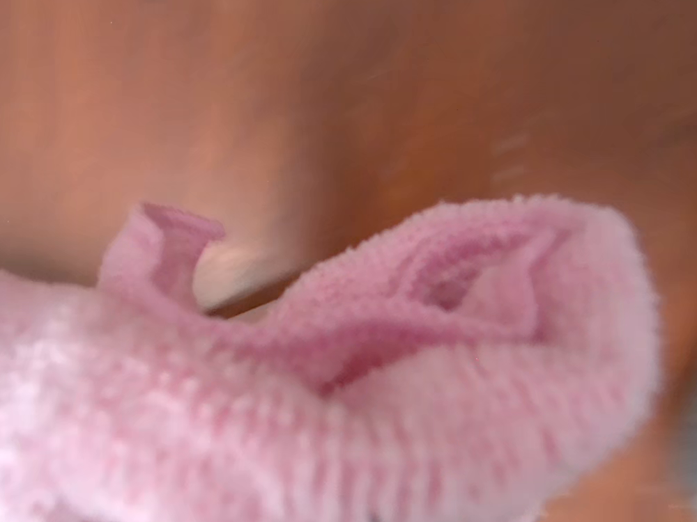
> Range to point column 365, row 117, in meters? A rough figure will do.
0.14 meters
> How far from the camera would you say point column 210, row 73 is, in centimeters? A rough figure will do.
15 centimeters
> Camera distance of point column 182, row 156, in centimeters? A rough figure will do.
16 centimeters
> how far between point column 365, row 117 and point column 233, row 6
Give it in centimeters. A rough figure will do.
5 centimeters
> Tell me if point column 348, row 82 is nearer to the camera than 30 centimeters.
yep
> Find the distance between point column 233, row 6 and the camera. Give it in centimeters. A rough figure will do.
14 centimeters
